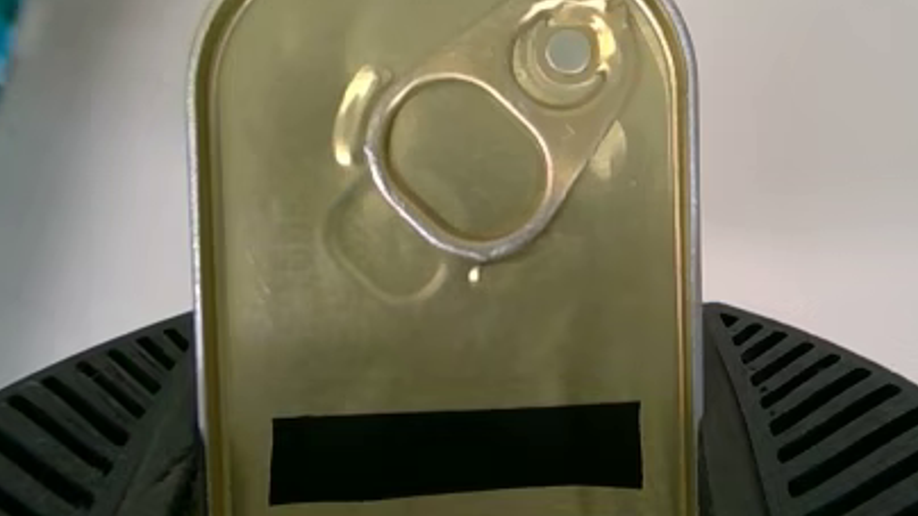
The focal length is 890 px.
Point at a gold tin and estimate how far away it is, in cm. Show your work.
Location: (448, 223)
Edges: (201, 367), (696, 367)
Apparent size = 696 - 201 = 495 px
Actual size ~ 5.5 cm
Distance from the camera = focal length * actual size / apparent size = 890 * 5.5 / 495 = 9.9 cm
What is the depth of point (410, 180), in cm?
10.0
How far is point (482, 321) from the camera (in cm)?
10.0
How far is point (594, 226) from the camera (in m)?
0.10
